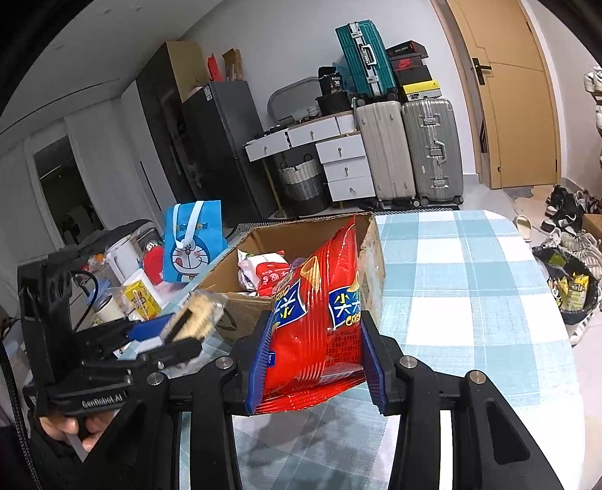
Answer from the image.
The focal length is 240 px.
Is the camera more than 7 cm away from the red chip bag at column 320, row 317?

yes

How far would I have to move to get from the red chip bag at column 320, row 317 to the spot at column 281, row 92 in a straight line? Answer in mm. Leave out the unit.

2445

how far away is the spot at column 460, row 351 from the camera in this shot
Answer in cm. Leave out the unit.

20.2

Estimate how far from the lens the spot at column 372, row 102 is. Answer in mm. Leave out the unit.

1479

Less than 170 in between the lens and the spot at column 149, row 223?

yes

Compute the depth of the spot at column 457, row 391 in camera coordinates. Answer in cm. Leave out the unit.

5.7

